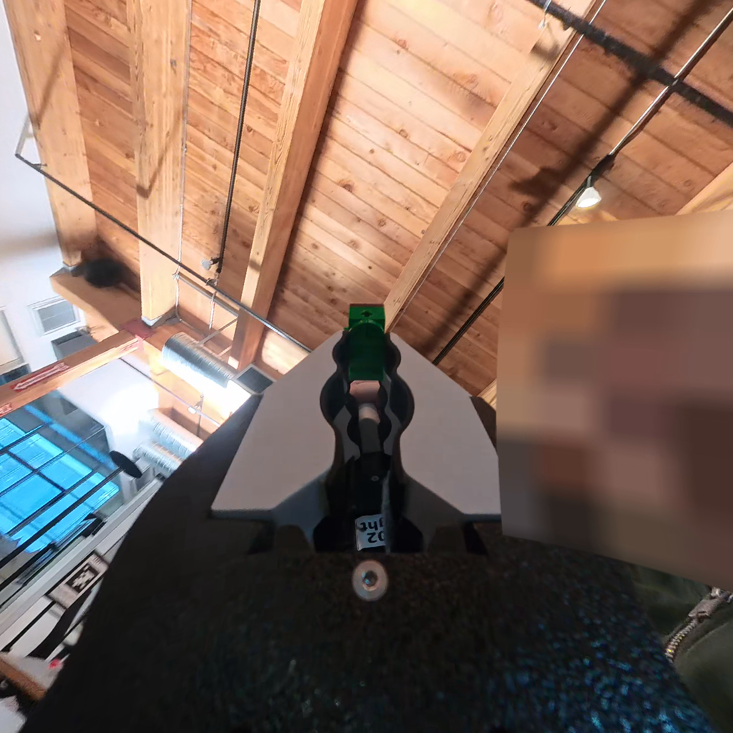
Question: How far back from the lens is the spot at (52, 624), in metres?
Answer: 2.42

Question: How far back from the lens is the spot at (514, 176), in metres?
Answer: 2.11

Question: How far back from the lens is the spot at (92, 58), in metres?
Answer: 2.71

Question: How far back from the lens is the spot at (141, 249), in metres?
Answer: 3.16

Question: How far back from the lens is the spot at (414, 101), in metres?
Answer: 2.09

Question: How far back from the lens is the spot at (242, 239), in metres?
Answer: 3.13

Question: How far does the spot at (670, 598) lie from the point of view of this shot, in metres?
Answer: 0.23

